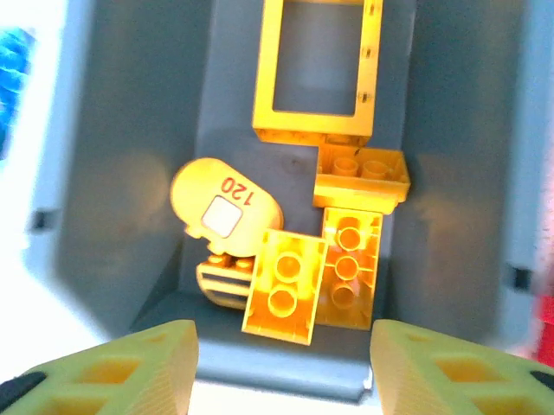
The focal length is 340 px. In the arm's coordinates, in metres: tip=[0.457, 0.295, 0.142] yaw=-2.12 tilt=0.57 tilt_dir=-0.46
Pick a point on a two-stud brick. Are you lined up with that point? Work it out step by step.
Two-stud brick: pixel (286, 285)
Going straight down, the gripper lands at: (291, 300)
Gap right in the picture ≈ -0.002 m
Gap up in the picture ≈ 0.007 m
Picture right, in the arm's axes = (cos(yaw), sin(yaw)) = (cos(-2.12), sin(-2.12)) = (-0.522, -0.853)
Picture up, in the arm's axes = (-sin(yaw), cos(yaw)) = (0.853, -0.522)
Move = gap right * picture right + gap up * picture up = -0.002 * (-0.522, -0.853) + 0.007 * (0.853, -0.522) = (0.007, -0.002) m
New position = tip + move = (0.457, 0.295) + (0.007, -0.002) = (0.464, 0.293) m
Length of the move = sqrt(0.007^2 + (-0.002)^2) = 0.007 m
Lined up (within 0.02 m)? 0.007 < 0.02, so yes
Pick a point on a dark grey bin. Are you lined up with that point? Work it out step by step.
Dark grey bin: pixel (121, 173)
Going straight down, the gripper lands at: (291, 300)
Gap right in the picture ≈ -0.065 m
Gap up in the picture ≈ 0.054 m
Picture right, in the arm's axes = (cos(yaw), sin(yaw)) = (cos(-2.12), sin(-2.12)) = (-0.522, -0.853)
Picture up, in the arm's axes = (-sin(yaw), cos(yaw)) = (0.853, -0.522)
Move = gap right * picture right + gap up * picture up = -0.065 * (-0.522, -0.853) + 0.054 * (0.853, -0.522) = (0.080, 0.027) m
New position = tip + move = (0.457, 0.295) + (0.080, 0.027) = (0.537, 0.322) m
Length of the move = sqrt(0.080^2 + 0.027^2) = 0.084 m
Lined up (within 0.02 m)? 0.084 >= 0.02, so no
